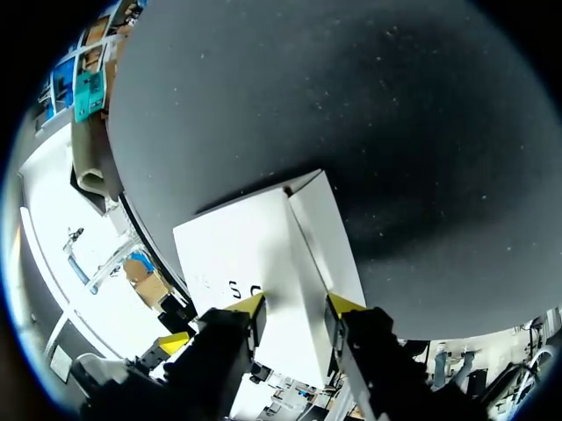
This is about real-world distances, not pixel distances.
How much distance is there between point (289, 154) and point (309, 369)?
0.16 metres

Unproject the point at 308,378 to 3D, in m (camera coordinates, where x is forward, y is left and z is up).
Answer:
(0.113, -0.013, -0.129)

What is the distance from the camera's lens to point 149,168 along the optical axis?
24.4 centimetres

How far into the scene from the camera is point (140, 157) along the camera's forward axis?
0.25 metres

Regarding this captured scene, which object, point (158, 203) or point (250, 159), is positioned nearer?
point (250, 159)

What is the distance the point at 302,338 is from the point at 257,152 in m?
0.13

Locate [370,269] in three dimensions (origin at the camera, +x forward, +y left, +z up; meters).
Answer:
(0.134, -0.061, -0.036)

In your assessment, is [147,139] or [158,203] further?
[158,203]

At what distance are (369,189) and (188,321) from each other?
9.434 ft

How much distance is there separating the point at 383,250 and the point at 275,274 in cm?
7.7

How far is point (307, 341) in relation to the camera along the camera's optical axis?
102 mm

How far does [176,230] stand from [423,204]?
0.792 ft

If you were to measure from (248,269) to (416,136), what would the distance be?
129 mm

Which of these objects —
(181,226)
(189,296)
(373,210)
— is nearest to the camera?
(373,210)

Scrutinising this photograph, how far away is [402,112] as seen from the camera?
0.225ft

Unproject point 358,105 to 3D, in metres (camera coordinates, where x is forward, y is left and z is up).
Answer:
(0.078, -0.035, 0.062)

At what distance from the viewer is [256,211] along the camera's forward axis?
10.2 centimetres

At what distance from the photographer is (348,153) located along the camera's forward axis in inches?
3.81

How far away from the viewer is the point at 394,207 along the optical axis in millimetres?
99

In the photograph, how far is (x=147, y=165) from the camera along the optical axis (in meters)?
0.24

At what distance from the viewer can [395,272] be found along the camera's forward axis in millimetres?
123

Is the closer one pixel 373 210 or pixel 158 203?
pixel 373 210

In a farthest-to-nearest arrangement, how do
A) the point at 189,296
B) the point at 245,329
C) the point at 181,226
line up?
the point at 189,296
the point at 181,226
the point at 245,329
